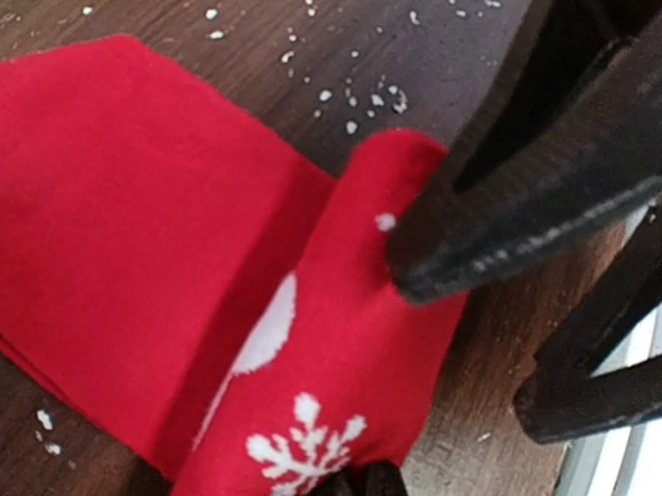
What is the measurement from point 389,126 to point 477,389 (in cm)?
8.2

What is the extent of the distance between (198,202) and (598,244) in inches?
5.23

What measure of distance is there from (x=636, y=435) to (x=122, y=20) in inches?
8.53

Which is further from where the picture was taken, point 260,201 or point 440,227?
point 260,201

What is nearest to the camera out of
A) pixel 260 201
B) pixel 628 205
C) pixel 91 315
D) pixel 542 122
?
pixel 628 205

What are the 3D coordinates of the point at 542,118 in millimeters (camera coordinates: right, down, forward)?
(36, -22, 77)

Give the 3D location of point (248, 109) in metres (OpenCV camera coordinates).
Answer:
(-0.024, -0.040, 0.140)

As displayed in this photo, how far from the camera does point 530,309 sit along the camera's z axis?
14.1 centimetres

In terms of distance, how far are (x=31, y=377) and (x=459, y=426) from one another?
0.352 feet

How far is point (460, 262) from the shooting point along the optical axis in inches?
2.53

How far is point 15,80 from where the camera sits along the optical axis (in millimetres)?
106

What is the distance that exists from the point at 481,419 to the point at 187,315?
0.081 metres

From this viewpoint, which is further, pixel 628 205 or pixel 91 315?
pixel 91 315

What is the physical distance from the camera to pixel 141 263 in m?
0.111

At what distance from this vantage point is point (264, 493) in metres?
0.077

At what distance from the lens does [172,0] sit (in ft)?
0.481

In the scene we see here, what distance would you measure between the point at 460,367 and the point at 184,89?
4.17 inches

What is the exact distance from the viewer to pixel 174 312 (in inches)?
4.30

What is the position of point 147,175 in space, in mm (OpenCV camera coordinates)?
(-46, -18, 118)

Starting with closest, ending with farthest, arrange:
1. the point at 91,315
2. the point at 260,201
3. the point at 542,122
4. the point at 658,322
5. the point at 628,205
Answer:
the point at 628,205 < the point at 542,122 < the point at 91,315 < the point at 260,201 < the point at 658,322

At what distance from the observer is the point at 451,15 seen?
180mm

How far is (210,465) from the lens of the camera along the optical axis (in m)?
0.078

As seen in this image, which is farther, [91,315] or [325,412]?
[91,315]
